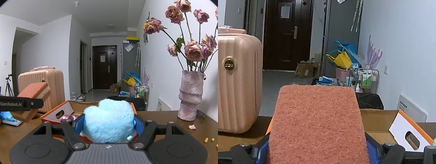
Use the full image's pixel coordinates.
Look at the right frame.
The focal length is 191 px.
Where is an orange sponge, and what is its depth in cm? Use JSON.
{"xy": [317, 135], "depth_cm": 12.7}
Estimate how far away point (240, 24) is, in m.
2.969
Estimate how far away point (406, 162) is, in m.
0.090
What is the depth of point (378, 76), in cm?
200.6
